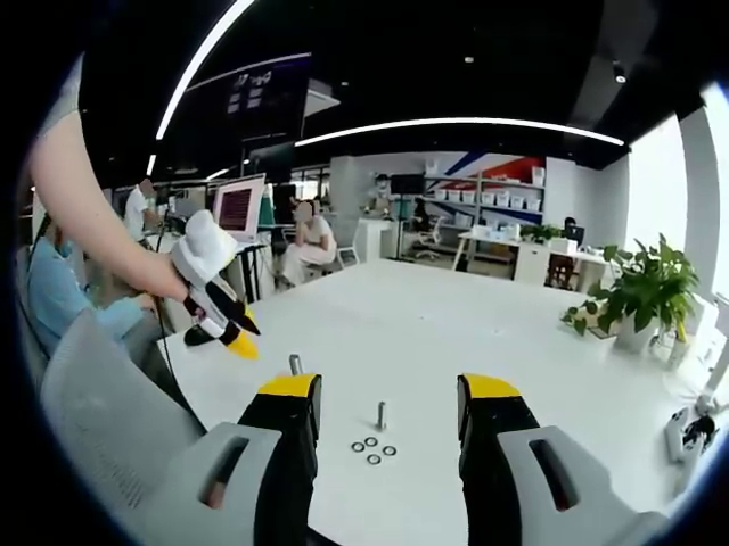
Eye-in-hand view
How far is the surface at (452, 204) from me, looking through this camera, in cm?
489

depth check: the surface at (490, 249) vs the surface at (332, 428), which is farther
surface at (490, 249)

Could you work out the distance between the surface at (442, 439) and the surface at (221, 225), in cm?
102

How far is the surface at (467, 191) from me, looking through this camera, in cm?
470

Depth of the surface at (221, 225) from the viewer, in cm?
82

